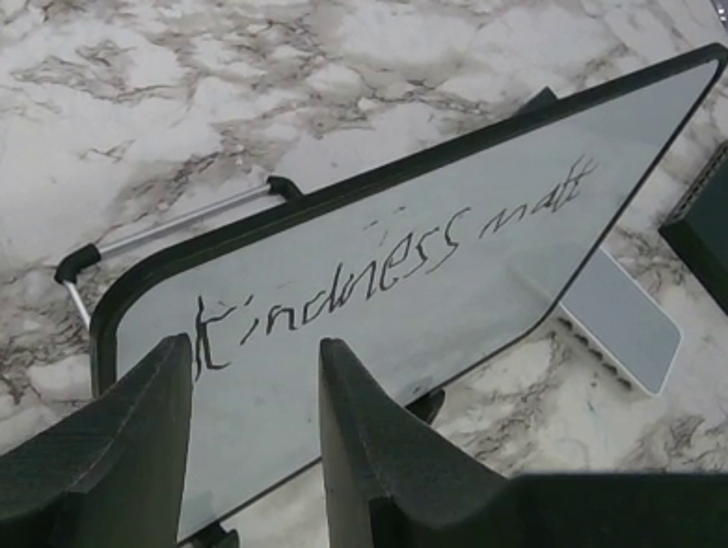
In camera coordinates, the point at column 388, row 414 has a depth of 102 mm.
Depth-wise, of the point at column 686, row 174 and the point at column 391, row 47, the nearer is the point at column 391, row 47.
Seen from the camera, of the point at column 345, row 306 and the point at column 701, row 368 the further one is the point at column 701, row 368.
Straight-line distance, the point at column 684, row 28 to the point at column 391, row 47: 365 mm.
The point at column 388, row 414 and the point at column 686, row 174 are 625 mm apart.
Looking through the camera, the point at column 684, row 28 is about 738 mm away.
